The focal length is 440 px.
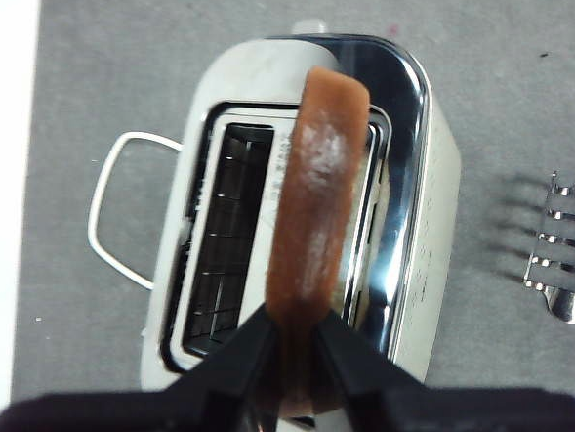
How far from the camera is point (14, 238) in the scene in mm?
608

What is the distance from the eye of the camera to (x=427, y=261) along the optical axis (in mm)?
264

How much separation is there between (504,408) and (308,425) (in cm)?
19.5

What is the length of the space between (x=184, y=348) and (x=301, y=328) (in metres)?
0.188

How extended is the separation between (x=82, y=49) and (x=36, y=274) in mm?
317

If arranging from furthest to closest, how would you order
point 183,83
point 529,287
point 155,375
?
1. point 183,83
2. point 529,287
3. point 155,375

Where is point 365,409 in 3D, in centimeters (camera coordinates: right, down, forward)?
(1.1, 2.7, 6.3)

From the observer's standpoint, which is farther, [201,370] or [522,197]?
[522,197]

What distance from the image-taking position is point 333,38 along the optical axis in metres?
0.252

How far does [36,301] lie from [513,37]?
650 millimetres

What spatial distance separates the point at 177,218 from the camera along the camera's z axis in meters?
0.285

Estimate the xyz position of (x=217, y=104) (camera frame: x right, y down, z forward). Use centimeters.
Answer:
(-4.4, -7.0, 27.8)

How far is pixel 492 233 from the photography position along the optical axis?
1.198 feet

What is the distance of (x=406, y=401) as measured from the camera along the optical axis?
0.055m

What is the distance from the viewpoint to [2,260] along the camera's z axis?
1.953 feet

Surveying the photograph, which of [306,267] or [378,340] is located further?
[378,340]

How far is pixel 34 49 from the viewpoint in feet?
2.010

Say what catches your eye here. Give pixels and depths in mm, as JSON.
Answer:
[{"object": "toaster", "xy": [259, 241], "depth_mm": 260}]
